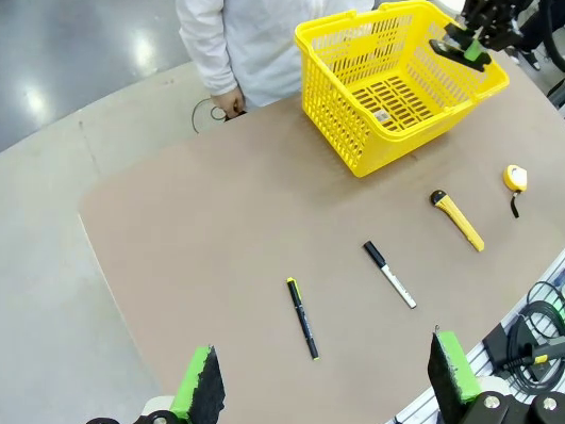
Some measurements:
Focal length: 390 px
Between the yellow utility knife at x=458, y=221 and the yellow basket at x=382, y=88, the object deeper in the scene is the yellow basket.
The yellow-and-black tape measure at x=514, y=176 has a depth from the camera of 72.7 cm.
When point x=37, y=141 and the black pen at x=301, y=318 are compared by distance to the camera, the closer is the black pen at x=301, y=318.
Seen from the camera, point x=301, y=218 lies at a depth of 64.9 cm.
